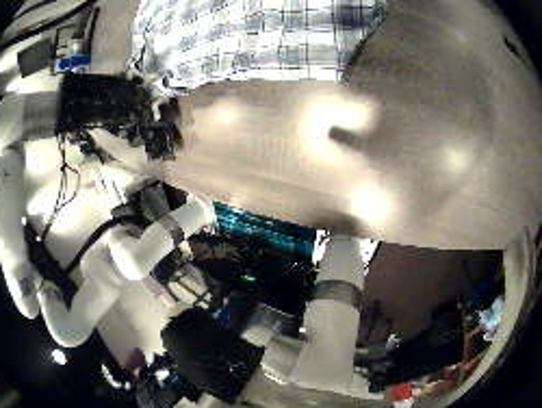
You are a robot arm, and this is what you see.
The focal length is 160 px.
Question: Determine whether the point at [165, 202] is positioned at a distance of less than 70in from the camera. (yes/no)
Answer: yes

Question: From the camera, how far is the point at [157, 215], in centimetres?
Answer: 145.7cm

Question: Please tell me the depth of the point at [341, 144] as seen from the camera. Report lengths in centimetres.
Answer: 19.8cm

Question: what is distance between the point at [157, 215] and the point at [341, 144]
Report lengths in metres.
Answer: 1.790m

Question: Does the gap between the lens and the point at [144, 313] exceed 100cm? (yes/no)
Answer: yes

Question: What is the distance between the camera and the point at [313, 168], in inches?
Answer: 9.1in

